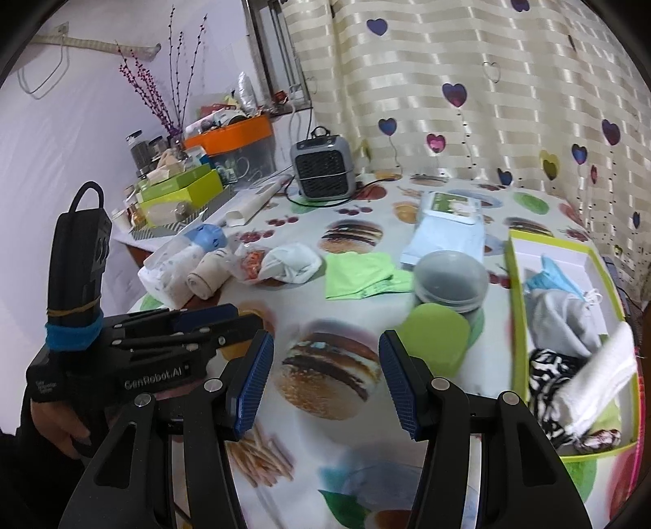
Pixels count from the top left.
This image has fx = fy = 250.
point (309, 343) depth value	24.3 cm
closer to viewer point (472, 104) vs point (206, 140)	point (472, 104)
depth of point (398, 343)	10.4 cm
point (236, 352) camera distance	23.4 cm
dist point (355, 346) to point (236, 352)	12.0 cm
